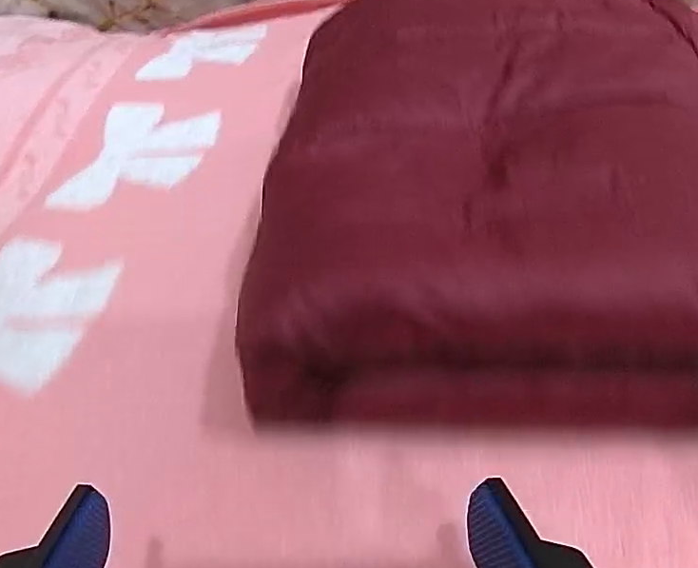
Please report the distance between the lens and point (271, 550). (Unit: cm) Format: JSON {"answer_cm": 14.9}
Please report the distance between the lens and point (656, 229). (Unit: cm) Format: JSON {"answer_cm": 14.2}
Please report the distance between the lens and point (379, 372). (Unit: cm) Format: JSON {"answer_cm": 16.1}
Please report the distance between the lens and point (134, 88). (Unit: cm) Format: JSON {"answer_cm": 40.0}
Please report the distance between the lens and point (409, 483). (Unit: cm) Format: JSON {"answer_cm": 16.1}
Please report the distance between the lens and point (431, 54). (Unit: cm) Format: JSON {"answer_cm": 22.5}
